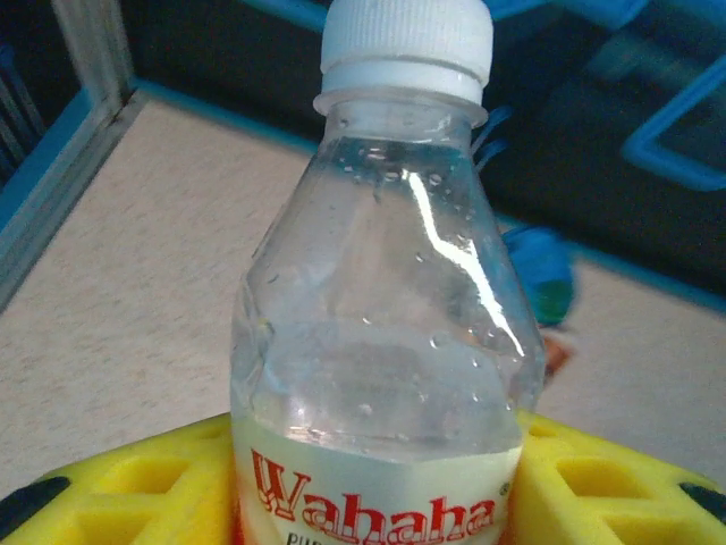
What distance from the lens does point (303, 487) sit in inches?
2.40

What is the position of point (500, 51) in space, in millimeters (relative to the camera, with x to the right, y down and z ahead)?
(123, -196, 390)

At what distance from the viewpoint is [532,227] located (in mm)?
424

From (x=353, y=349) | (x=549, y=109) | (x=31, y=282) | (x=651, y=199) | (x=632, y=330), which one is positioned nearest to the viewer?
(x=353, y=349)

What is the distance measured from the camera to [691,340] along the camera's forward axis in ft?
1.85

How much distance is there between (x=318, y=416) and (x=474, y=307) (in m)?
0.03

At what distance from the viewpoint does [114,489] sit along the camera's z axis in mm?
65

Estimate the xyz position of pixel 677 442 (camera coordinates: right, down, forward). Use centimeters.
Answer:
(35.5, 19.2, 49.3)

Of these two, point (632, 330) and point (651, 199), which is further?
point (632, 330)

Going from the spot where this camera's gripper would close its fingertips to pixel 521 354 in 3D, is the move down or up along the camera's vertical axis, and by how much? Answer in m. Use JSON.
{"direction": "up", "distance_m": 0.021}

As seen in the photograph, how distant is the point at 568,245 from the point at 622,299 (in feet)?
0.31

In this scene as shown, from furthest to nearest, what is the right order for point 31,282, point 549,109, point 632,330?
point 632,330 → point 549,109 → point 31,282

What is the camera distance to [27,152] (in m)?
0.43

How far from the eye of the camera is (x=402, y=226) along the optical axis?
0.239 ft

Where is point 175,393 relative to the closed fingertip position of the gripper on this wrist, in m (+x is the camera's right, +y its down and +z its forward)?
(-0.160, 0.069, 0.279)

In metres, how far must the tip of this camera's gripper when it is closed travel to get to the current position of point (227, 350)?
0.33

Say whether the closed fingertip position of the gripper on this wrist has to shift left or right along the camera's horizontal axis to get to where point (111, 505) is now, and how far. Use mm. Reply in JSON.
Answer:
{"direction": "left", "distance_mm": 34}

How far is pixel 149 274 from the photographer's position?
40.8 cm

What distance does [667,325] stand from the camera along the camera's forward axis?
1.847 ft

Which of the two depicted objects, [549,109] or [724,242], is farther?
[724,242]

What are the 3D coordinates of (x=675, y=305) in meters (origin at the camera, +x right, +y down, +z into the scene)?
(0.416, 0.045, 0.582)

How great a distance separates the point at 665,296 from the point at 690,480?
63.2 centimetres

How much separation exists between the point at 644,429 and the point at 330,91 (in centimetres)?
55.8

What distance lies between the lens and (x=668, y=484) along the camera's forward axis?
2.43 inches

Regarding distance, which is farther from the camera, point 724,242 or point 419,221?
point 724,242

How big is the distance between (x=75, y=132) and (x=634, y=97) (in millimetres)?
553

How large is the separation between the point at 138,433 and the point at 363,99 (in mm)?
365
